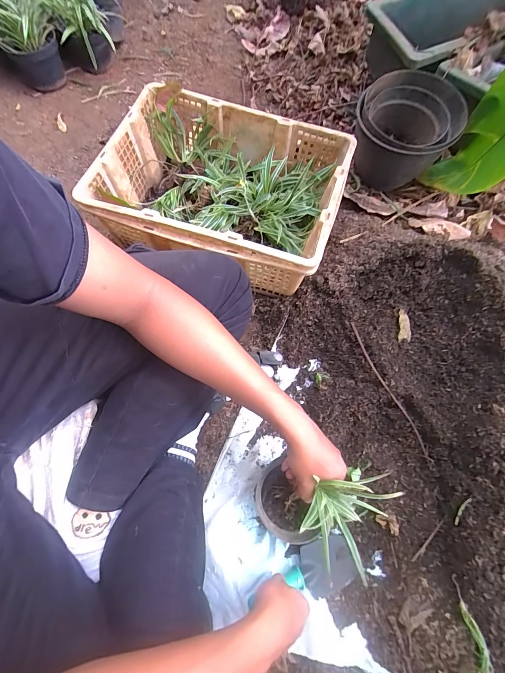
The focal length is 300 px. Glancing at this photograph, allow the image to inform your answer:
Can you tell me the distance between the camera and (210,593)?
488 mm

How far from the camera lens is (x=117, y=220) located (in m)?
0.552

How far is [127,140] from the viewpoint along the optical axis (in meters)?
0.615

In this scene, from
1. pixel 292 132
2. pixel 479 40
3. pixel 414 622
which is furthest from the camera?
pixel 479 40

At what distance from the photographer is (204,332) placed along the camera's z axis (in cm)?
36.8

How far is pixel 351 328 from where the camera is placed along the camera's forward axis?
625mm

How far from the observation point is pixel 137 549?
15.22 inches

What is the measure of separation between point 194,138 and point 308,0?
666 millimetres

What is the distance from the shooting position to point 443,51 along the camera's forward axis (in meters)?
0.723

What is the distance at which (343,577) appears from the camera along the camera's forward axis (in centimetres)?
52.0

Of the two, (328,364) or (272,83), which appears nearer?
(328,364)

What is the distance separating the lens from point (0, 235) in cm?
20.2

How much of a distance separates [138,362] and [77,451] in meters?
0.206

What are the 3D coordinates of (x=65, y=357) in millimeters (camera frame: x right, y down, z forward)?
(-240, 26, 379)

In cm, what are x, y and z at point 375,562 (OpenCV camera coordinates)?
(21.7, 39.8, 54.0)

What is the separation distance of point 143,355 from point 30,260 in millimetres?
206

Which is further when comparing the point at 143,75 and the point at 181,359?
the point at 143,75

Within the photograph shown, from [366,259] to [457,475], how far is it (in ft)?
1.406

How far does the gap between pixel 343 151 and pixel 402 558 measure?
0.799 metres

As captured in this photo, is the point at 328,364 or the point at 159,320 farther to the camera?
the point at 328,364

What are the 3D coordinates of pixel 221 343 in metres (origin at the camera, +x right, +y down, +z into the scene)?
(-0.039, 0.009, 0.376)

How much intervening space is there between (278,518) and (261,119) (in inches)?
30.42

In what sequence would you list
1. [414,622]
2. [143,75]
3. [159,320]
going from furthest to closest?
[143,75], [414,622], [159,320]
